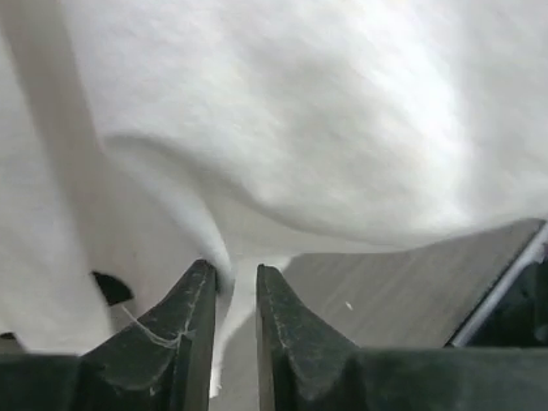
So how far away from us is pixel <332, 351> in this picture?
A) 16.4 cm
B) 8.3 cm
B
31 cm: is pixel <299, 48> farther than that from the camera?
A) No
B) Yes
A
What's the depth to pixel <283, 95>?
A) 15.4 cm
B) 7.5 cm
A
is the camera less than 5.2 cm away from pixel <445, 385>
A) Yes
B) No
A
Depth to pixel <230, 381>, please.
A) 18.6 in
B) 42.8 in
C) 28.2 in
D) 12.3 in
A
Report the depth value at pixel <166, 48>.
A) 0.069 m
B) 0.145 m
B
